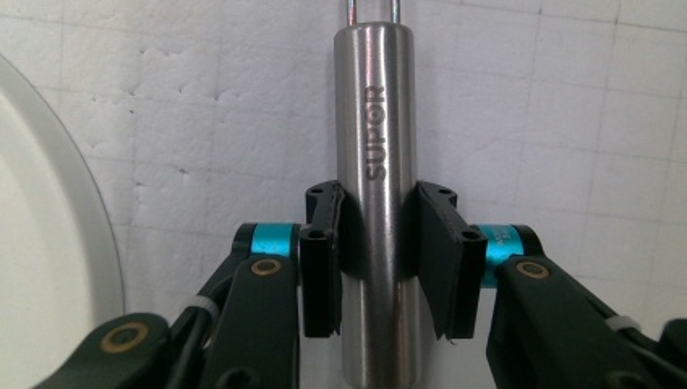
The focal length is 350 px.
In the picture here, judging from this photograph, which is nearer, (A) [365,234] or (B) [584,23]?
(A) [365,234]

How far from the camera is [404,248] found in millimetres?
84

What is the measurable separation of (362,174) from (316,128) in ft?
0.101

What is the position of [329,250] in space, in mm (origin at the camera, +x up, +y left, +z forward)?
(-11, 3, 68)

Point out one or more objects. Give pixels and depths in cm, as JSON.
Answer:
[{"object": "steel handle", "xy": [378, 201], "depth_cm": 8.3}]

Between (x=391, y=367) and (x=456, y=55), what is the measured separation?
0.090 m

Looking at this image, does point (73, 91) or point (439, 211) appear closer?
point (439, 211)

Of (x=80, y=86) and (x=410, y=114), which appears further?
(x=80, y=86)

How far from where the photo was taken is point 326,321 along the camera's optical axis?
7.2cm

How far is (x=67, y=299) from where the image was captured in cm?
9.9

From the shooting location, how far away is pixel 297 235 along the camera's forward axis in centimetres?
7.4

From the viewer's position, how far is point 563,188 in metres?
0.110

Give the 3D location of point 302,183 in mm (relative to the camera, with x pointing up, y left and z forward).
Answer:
(3, 13, 108)

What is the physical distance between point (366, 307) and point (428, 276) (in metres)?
0.017

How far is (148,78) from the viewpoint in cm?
10.5

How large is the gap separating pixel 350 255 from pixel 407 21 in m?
0.072

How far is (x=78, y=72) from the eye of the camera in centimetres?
10.5

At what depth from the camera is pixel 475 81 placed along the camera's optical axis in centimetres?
10.7
